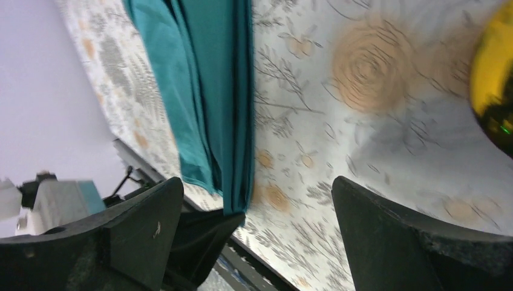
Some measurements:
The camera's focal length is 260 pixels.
The remaining forward travel before the fingers are even with the teal cloth at column 210, row 21 is 0.11 meters.
The horizontal offset in the image from the tool tip to the teal cloth at column 210, row 21 is 0.04 meters left.
